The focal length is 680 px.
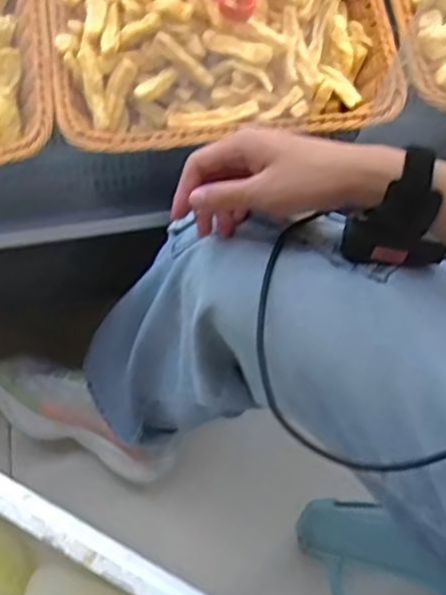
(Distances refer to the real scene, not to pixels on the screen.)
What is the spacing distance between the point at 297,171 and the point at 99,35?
291 mm

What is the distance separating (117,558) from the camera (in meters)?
0.685

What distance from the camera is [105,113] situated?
0.648 meters

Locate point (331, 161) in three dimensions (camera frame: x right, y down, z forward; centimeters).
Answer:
(7.5, -9.4, 46.1)

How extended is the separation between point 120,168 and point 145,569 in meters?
0.424

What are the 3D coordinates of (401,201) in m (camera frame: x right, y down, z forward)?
(0.121, -0.065, 0.457)

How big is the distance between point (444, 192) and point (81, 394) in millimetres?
637

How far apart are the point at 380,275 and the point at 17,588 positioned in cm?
65.1

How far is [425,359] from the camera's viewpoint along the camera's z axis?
47.4 centimetres

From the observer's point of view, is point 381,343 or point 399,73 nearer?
point 381,343

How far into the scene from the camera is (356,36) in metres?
0.711

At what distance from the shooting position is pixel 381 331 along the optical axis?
1.598ft

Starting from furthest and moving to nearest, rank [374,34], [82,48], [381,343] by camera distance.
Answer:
[374,34], [82,48], [381,343]

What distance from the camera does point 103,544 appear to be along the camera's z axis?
0.689 metres

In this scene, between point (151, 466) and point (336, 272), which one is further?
point (151, 466)

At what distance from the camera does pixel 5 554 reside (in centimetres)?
89.2

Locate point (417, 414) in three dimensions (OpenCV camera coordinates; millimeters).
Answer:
(133, 79, 477)

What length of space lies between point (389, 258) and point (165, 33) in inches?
12.21

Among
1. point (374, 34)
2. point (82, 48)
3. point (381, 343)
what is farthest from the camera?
point (374, 34)

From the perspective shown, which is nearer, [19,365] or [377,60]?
[377,60]

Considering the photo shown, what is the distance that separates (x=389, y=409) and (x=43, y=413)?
0.579 m

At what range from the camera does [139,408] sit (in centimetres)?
82.9

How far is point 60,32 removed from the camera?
638 mm
